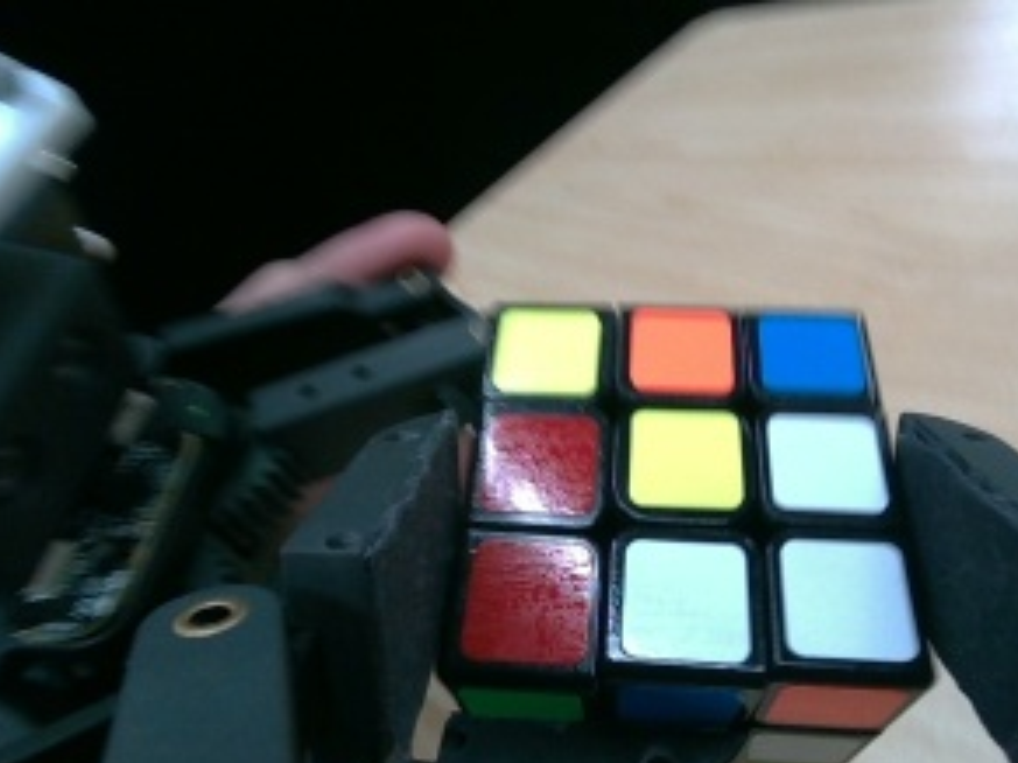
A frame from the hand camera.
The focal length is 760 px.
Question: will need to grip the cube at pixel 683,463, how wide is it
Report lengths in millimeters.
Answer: Approximately 52 mm.

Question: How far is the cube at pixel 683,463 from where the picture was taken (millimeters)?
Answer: Its depth is about 94 mm.

